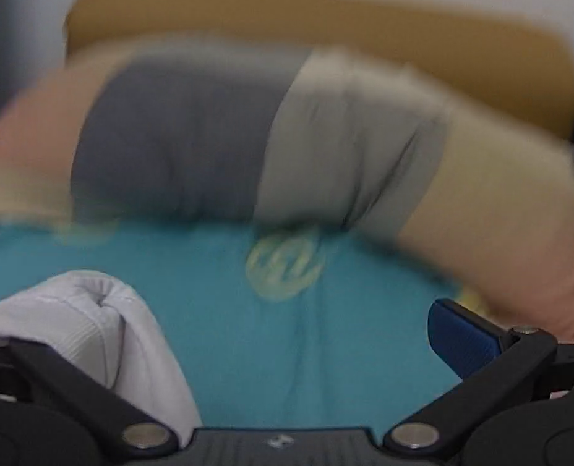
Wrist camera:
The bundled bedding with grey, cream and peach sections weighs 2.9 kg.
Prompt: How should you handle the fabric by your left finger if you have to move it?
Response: Pinch a fold of it firmly and lift it slowly so it doesn't slip or snag.

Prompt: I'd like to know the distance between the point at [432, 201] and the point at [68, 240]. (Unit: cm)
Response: 30.0 cm

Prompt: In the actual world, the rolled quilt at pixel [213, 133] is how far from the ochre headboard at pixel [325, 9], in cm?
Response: 34.0 cm

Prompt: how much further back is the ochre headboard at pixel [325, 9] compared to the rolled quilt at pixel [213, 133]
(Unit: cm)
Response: 22.2 cm

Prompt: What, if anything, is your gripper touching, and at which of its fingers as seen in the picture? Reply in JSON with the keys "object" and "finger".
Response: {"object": "white cloth", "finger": "left"}

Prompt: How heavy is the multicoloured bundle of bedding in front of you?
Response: It weighs 2.9 kg.

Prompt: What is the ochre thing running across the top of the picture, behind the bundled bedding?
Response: It looks like the headboard of a bed.

